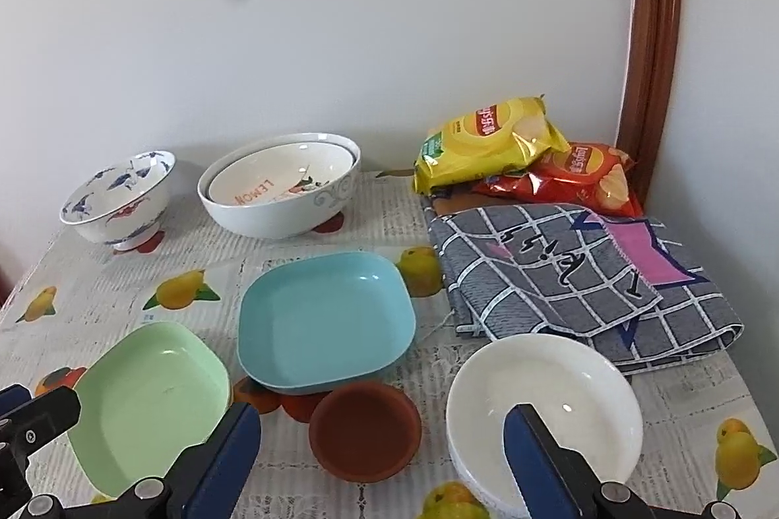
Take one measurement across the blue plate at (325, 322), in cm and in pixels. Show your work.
Real size ≈ 14.4 cm
Opposite edges: (238, 343), (410, 300)
Apparent size = √((410 - 238)² + (343 - 300)²) = 177 px
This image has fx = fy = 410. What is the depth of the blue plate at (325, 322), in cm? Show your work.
Depth = focal length · real size / apparent size = 410 · 14.4 / 177 = 33.4 cm
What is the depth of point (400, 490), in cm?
24.6
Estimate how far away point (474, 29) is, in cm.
44.6
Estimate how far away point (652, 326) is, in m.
0.294
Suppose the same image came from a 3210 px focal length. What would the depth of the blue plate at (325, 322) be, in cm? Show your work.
Depth = focal length · real size / apparent size = 3210 · 14.4 / 177 = 261.2 cm
